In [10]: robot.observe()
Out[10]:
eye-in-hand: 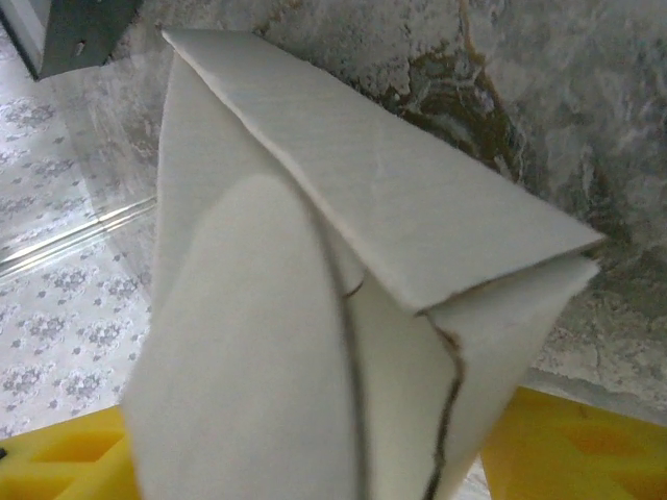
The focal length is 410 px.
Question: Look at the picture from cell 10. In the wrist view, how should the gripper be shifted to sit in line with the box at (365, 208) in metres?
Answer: right 0.004, up 0.050

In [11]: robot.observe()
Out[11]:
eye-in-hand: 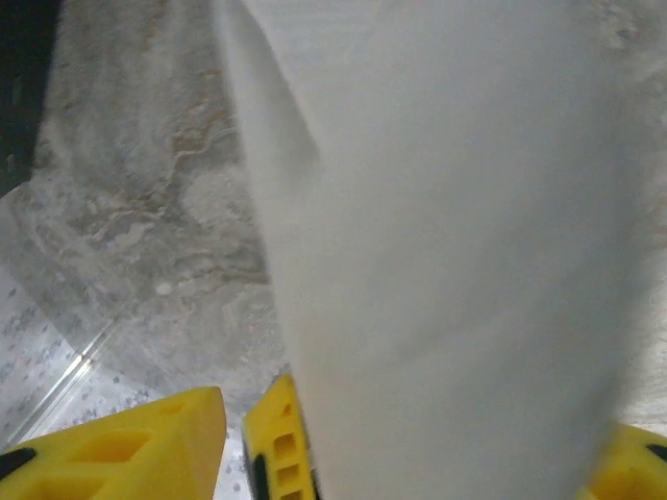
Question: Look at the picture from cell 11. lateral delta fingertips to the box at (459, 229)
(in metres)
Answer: right 0.050

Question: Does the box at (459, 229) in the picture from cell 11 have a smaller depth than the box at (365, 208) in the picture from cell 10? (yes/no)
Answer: no

